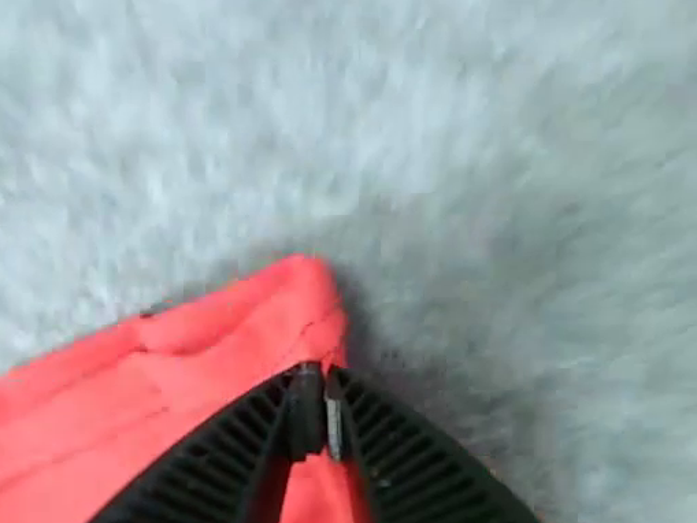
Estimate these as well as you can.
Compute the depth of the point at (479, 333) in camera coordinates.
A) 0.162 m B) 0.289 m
A
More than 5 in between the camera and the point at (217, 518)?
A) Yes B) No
B
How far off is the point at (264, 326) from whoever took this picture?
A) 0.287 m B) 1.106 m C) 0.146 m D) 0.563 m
C
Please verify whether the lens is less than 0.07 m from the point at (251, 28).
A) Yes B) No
B
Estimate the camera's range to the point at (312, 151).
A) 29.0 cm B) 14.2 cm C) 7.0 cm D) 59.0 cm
B
